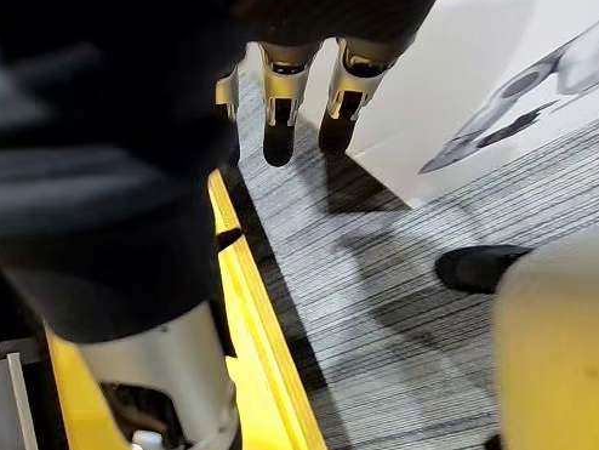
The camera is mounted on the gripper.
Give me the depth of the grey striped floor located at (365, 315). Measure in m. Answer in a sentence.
In camera coordinates, the grey striped floor located at (365, 315) has a depth of 0.608 m.
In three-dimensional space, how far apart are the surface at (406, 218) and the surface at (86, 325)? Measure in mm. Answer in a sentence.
In the real scene, the surface at (406, 218) and the surface at (86, 325) are separated by 551 mm, point to point.
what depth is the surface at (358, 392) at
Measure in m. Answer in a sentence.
Relative to the camera, the surface at (358, 392) sits at a depth of 0.614 m.
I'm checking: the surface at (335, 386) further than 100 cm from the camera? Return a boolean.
False
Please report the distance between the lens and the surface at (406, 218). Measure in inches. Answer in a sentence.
The surface at (406, 218) appears at a camera distance of 22.6 in.
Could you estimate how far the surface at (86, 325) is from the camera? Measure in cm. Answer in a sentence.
Looking through the camera, the surface at (86, 325) is about 6.2 cm away.
